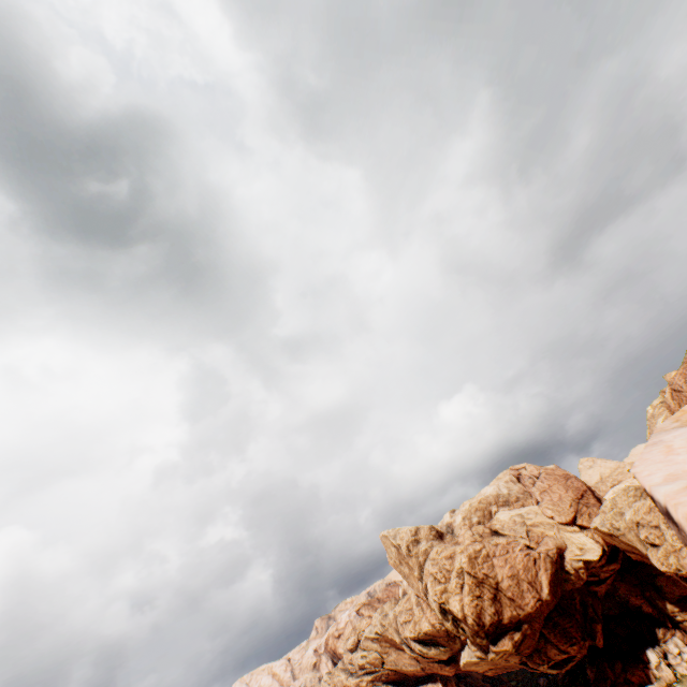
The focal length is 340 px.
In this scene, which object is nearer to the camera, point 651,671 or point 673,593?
point 651,671

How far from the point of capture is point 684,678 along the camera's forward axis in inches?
2298

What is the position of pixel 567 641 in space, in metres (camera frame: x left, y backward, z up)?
(-39.50, -60.62, -52.57)

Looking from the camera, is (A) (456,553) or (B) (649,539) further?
(A) (456,553)

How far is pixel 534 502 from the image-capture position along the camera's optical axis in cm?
7912

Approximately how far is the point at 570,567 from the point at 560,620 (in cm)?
1005

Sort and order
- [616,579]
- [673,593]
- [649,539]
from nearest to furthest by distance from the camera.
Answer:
[649,539], [673,593], [616,579]

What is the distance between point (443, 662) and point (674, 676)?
41574 mm

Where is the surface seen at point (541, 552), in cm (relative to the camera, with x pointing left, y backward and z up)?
(-3622, -6281, -3818)

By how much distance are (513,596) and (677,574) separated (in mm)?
23901

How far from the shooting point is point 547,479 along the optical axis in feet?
249

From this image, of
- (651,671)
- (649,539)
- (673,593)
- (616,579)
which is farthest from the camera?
(616,579)

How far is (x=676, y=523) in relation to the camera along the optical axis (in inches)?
199

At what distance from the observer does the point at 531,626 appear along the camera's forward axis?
57.8m

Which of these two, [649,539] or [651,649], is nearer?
[649,539]

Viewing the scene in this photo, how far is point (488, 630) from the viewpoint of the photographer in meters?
58.1

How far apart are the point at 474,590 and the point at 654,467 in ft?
229

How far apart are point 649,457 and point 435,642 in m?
94.3

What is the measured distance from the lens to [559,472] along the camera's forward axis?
251 ft

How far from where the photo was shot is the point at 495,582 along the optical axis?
5988 centimetres

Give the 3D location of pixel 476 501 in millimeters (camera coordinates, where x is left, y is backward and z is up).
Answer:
(-30706, -79562, -36673)

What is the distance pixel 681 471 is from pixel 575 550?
79030mm

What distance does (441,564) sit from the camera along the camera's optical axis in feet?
217
